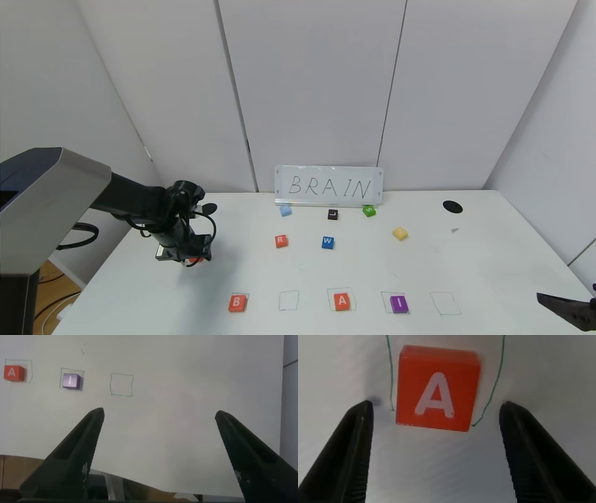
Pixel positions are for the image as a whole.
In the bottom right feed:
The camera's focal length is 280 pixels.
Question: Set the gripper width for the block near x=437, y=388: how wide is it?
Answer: Approximately 2.9 centimeters.

